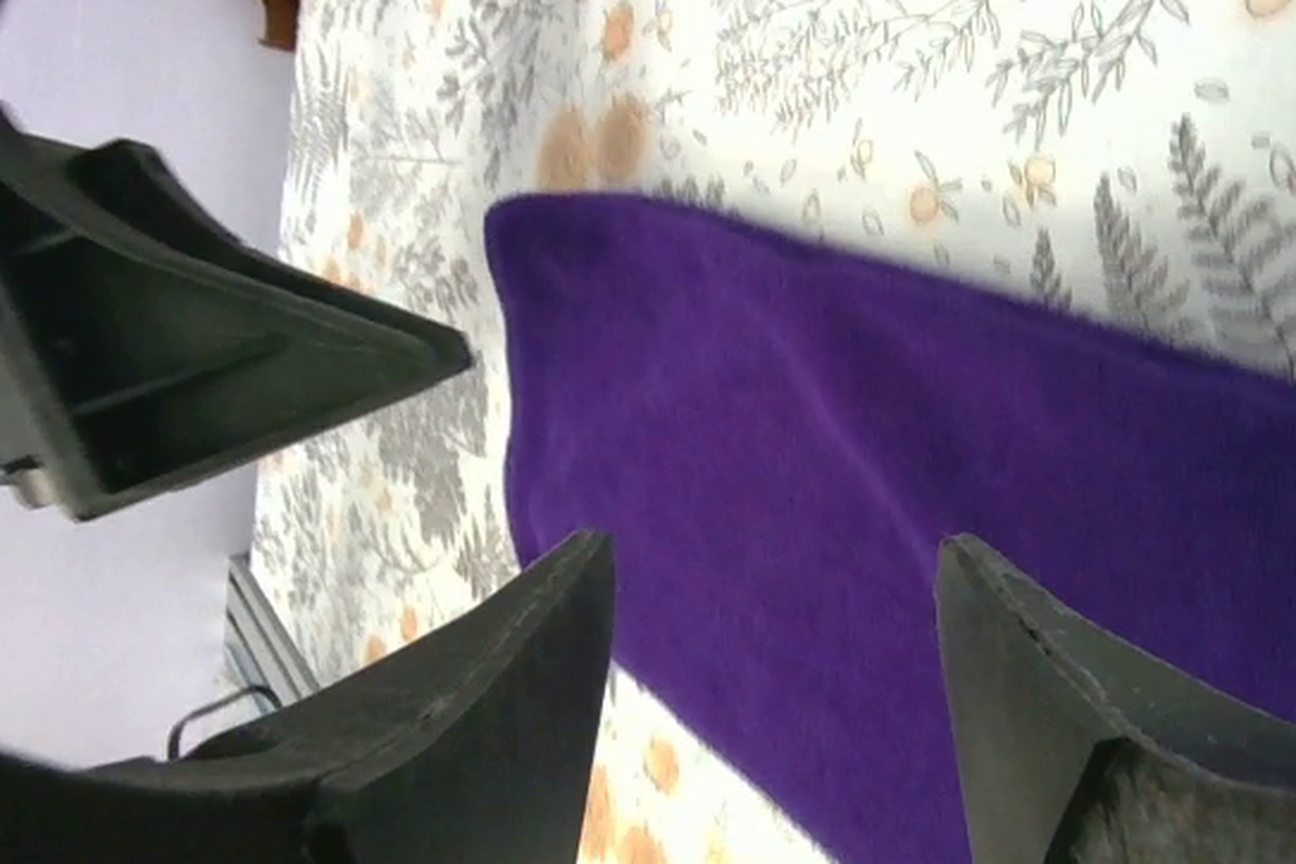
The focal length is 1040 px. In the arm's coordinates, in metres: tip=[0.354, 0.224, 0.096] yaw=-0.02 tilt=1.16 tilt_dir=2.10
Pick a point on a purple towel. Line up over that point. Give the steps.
Purple towel: pixel (801, 410)
Where the gripper would land: (1115, 522)
Gap right in the picture ≈ -0.093 m
Gap up in the picture ≈ 0.025 m
Picture right, in the arm's axes = (cos(yaw), sin(yaw)) = (cos(-0.02), sin(-0.02)) = (1.000, -0.020)
Picture up, in the arm's axes = (-sin(yaw), cos(yaw)) = (0.020, 1.000)
Move = gap right · picture right + gap up · picture up = -0.093 · (1.000, -0.020) + 0.025 · (0.020, 1.000) = (-0.092, 0.027) m
Target = tip + move = (0.354, 0.224) + (-0.092, 0.027) = (0.262, 0.251) m
Distance to move = √((-0.092)² + 0.027²) = 0.096 m
Lined up already (within 0.02 m)? 0.096 ≥ 0.02, so no
